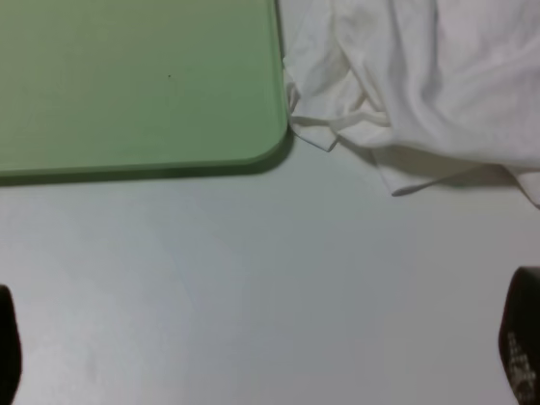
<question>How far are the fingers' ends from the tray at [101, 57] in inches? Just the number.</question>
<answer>12.8</answer>
